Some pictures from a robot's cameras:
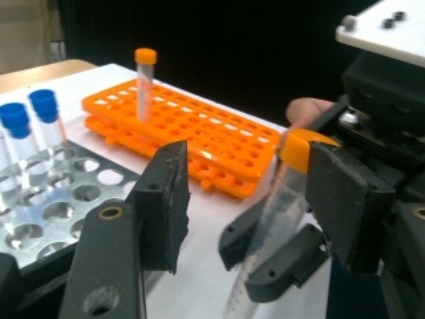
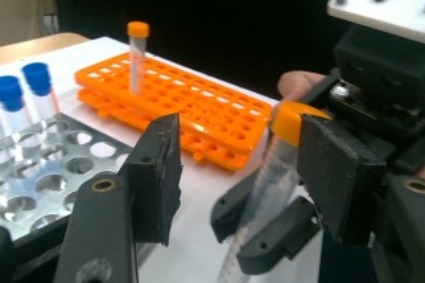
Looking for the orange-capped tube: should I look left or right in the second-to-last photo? Left.
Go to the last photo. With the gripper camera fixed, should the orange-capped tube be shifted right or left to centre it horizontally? Right.
